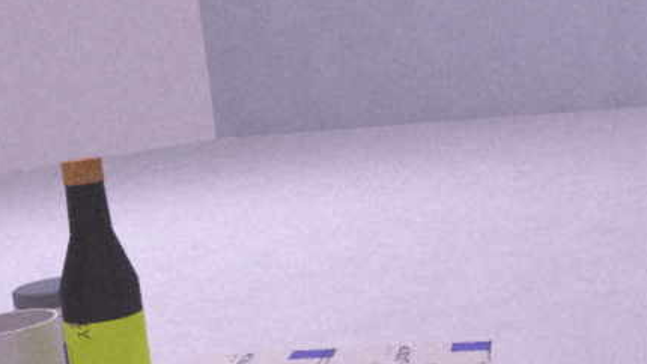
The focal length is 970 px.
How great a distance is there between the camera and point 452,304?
3.642ft

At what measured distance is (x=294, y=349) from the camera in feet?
3.246

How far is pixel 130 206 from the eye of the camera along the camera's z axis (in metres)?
2.595

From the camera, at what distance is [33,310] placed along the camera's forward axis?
0.801 meters

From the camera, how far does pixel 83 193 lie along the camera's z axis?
689mm

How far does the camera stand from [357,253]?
4.913 ft
